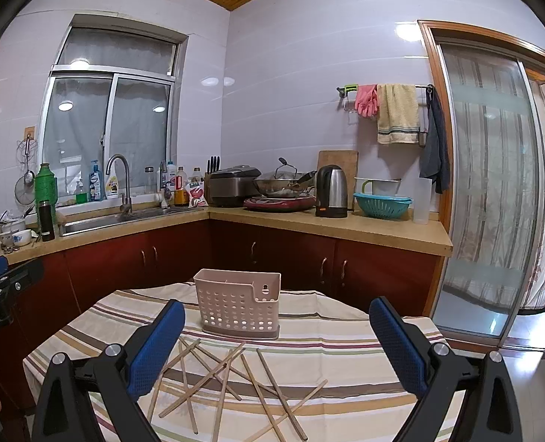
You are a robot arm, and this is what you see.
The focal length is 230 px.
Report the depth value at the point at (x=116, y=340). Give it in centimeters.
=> About 39.9 cm.
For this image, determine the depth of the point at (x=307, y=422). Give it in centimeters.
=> About 24.6 cm.
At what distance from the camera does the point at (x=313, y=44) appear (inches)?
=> About 49.7 in.
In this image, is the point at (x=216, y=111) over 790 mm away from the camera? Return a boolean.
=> True
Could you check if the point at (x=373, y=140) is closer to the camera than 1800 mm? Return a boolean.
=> True
